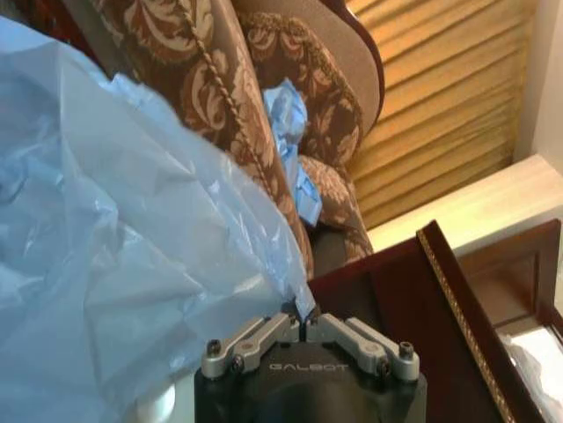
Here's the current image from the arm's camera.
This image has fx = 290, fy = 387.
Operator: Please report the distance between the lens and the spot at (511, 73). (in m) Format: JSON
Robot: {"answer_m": 2.49}
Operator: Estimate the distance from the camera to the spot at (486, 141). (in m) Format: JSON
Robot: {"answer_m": 2.83}
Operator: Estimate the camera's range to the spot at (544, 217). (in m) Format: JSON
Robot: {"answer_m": 2.28}
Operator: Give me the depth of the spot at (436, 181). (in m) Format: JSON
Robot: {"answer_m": 3.04}
